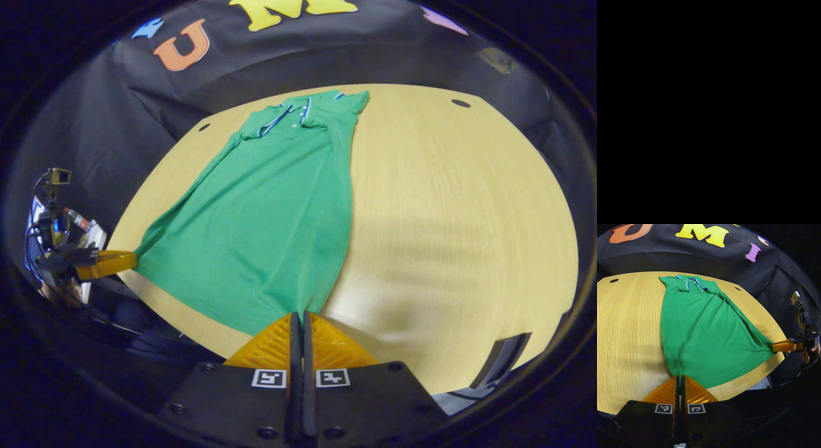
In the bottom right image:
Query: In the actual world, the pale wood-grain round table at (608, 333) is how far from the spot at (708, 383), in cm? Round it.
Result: 25 cm
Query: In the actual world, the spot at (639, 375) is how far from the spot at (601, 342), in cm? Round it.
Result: 12 cm
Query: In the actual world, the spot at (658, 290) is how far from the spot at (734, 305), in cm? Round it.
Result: 30 cm
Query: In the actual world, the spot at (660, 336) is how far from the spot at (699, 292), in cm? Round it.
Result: 27 cm
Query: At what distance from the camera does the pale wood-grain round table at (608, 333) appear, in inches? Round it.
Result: 5 in
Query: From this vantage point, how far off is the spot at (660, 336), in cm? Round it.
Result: 19 cm
